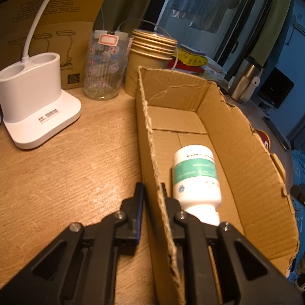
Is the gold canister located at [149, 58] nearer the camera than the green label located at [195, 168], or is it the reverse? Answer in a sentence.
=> Checking the gold canister located at [149, 58] against the green label located at [195, 168], the one with less depth is the green label.
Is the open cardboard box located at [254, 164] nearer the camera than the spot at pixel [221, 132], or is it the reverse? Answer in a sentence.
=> Checking the open cardboard box located at [254, 164] against the spot at pixel [221, 132], the one with less depth is the open cardboard box located at [254, 164].
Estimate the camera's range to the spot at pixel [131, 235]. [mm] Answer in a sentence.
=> From the viewpoint of this photo, the spot at pixel [131, 235] is 68 millimeters away.
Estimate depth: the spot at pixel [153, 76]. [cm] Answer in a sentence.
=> Seen from the camera, the spot at pixel [153, 76] lies at a depth of 18.3 centimeters.
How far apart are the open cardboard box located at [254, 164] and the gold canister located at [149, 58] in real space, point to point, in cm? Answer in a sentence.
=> The 3D distance between the open cardboard box located at [254, 164] and the gold canister located at [149, 58] comes to 19.5 centimeters.
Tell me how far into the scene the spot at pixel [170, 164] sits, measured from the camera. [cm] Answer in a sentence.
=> The camera sees the spot at pixel [170, 164] at a depth of 16.1 centimeters.
